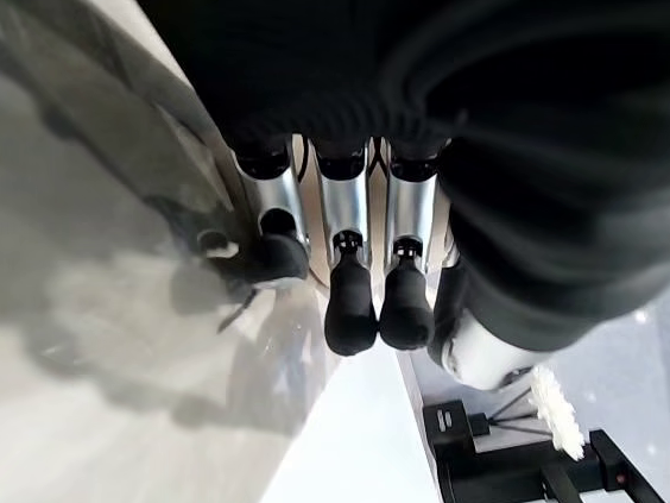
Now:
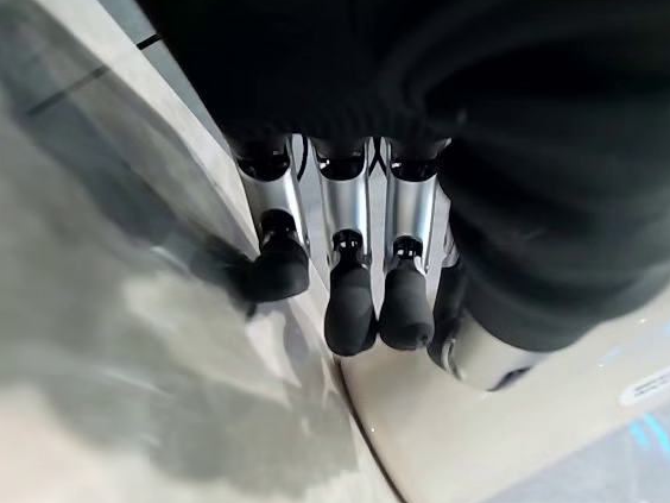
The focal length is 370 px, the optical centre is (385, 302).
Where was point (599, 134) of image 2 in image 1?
on the gripper
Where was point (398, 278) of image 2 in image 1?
on the gripper
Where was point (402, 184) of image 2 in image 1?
on the gripper
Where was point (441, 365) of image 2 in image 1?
on the gripper
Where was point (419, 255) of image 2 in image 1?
on the gripper
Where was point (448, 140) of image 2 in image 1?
on the gripper
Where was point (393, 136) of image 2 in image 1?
on the gripper
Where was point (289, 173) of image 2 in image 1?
on the gripper
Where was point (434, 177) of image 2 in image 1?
on the gripper
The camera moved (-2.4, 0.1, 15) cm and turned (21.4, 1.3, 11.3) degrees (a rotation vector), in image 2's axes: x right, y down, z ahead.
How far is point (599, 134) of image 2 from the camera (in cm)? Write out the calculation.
In image 1: it moves with the camera, so can't triangulate
Depth by eye: about 4.6 cm
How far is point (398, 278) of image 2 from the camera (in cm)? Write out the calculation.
In image 1: it moves with the camera, so can't triangulate
Depth by eye: about 13.4 cm
